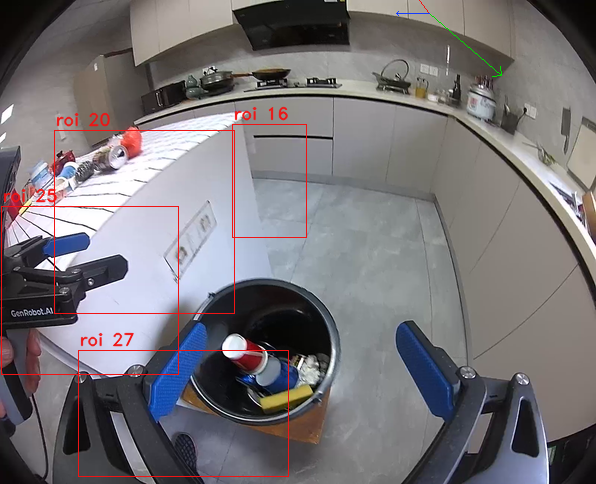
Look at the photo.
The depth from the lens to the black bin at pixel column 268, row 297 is 41.3 cm.
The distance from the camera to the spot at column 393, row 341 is 95.1 cm.
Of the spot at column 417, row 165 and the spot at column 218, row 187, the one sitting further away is the spot at column 417, row 165.
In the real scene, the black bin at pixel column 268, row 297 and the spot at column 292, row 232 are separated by 109.9 cm, point to point.
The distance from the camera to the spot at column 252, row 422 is 23.4 cm.
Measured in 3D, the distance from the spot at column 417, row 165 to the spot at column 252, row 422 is 182.5 cm.
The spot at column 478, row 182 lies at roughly 87.8 cm from the camera.
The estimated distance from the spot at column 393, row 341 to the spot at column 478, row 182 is 93.3 cm.
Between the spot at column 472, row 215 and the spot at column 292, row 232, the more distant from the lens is the spot at column 292, row 232.
